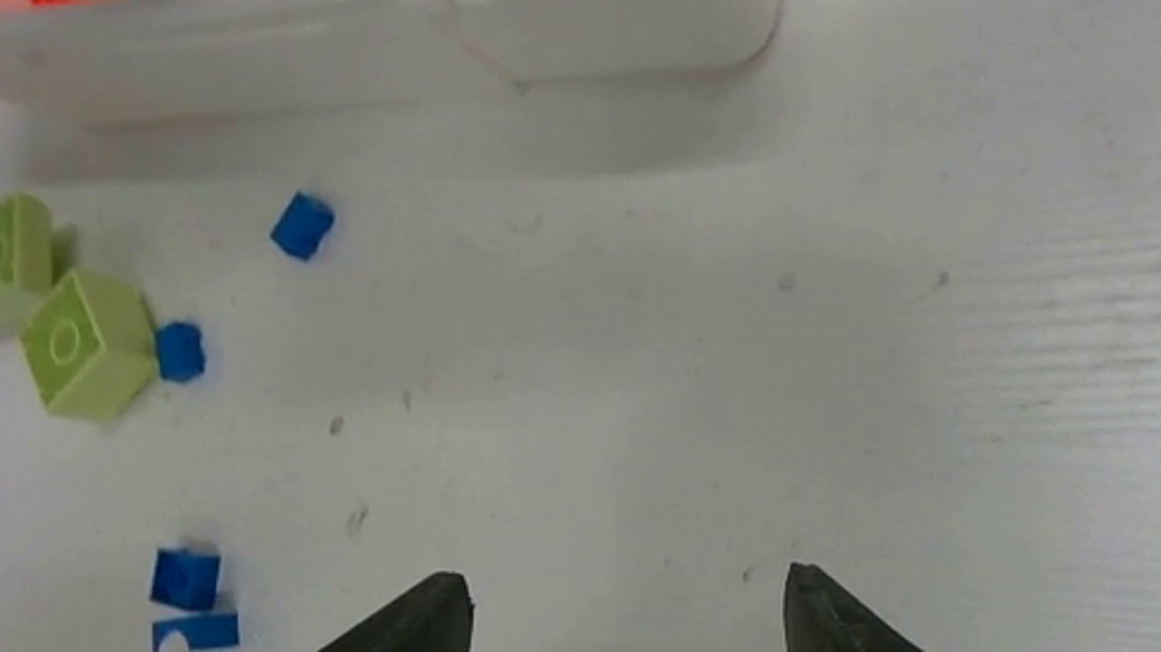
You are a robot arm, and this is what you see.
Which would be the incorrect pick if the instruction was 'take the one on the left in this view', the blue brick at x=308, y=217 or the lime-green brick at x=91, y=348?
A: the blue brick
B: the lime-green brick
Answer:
A: the blue brick
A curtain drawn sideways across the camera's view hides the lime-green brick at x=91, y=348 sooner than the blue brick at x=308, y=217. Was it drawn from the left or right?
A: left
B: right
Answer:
A: left
